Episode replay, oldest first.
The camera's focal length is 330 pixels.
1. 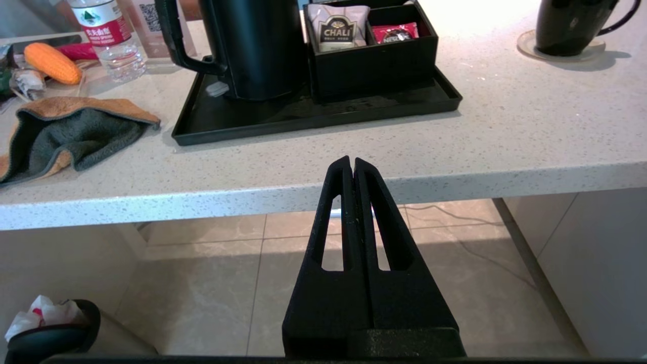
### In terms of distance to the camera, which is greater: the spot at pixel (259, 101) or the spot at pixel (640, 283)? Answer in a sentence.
Comparing the spot at pixel (259, 101) with the spot at pixel (640, 283), the object at greater depth is the spot at pixel (640, 283).

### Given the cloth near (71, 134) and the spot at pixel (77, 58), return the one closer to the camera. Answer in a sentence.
For the cloth near (71, 134) versus the spot at pixel (77, 58), closer to the camera is the cloth near (71, 134).

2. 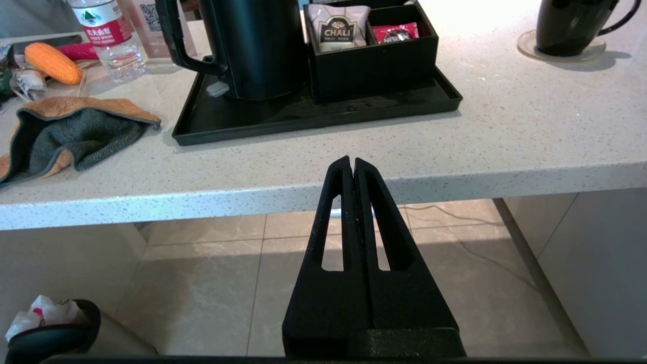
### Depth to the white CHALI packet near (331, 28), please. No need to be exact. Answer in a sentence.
In camera coordinates, the white CHALI packet near (331, 28) has a depth of 18 inches.

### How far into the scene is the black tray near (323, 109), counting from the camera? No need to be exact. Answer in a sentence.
Relative to the camera, the black tray near (323, 109) sits at a depth of 18 inches.

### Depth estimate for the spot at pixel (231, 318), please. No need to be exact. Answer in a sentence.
Judging by eye, the spot at pixel (231, 318) is 47 inches from the camera.

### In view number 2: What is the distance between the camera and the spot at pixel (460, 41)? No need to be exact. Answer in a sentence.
Seen from the camera, the spot at pixel (460, 41) lies at a depth of 22 inches.

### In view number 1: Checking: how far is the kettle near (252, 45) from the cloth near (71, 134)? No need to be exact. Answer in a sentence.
The straight-line distance between the kettle near (252, 45) and the cloth near (71, 134) is 10 inches.

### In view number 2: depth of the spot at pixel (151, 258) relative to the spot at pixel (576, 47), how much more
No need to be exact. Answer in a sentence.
Depth-wise, the spot at pixel (151, 258) exceeds the spot at pixel (576, 47) by 37 inches.

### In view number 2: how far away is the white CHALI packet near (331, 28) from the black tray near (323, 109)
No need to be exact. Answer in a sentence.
Measured point to point, the black tray near (323, 109) and the white CHALI packet near (331, 28) are 5 inches apart.

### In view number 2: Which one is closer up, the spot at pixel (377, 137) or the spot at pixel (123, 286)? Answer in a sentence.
Looking at the spot at pixel (377, 137) and the spot at pixel (123, 286), what sits nearer the lens is the spot at pixel (377, 137).

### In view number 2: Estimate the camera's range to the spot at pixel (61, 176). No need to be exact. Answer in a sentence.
From the lens, the spot at pixel (61, 176) is about 16 inches away.

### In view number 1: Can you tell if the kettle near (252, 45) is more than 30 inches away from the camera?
No.

